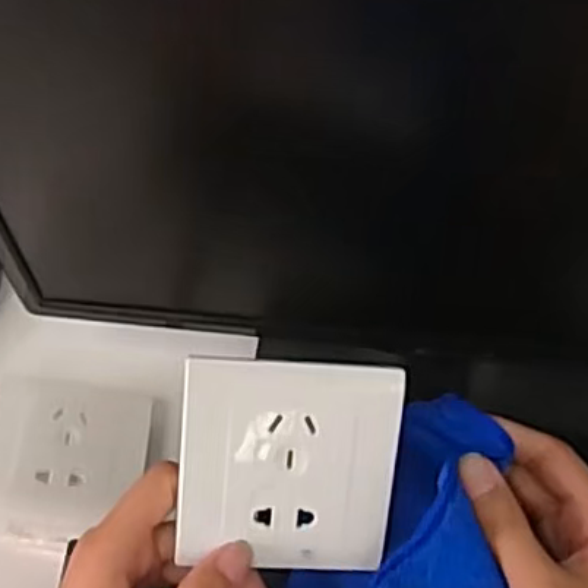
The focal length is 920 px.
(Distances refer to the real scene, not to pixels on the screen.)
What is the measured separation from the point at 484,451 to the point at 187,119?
0.336 metres

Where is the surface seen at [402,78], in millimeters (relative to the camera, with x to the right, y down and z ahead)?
(69, -134, 632)

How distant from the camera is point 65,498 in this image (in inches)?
18.14

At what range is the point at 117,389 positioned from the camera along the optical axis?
19.91 inches

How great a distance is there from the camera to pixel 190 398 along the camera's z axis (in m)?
0.350

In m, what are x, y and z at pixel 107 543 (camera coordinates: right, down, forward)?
(-0.073, 0.098, 0.348)

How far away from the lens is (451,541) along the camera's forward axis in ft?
1.164

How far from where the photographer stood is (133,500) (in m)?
0.354

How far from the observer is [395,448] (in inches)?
14.34

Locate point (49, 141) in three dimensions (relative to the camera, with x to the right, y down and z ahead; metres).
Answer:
(-0.150, -0.090, 0.582)

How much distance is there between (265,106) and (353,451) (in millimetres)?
329

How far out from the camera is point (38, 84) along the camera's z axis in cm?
57.6

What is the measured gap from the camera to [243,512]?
0.357 meters

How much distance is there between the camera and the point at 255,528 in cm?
35.9

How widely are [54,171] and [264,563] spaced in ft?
1.046
